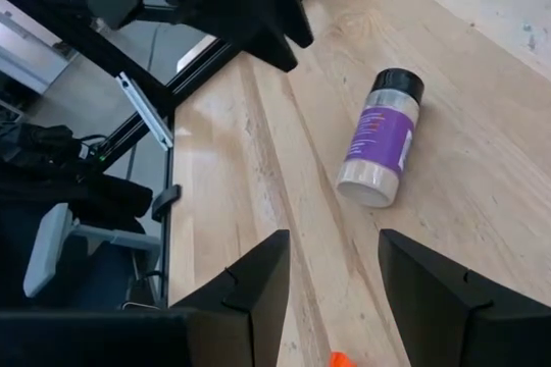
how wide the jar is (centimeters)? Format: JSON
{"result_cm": 4}
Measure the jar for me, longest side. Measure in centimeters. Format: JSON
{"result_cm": 12}
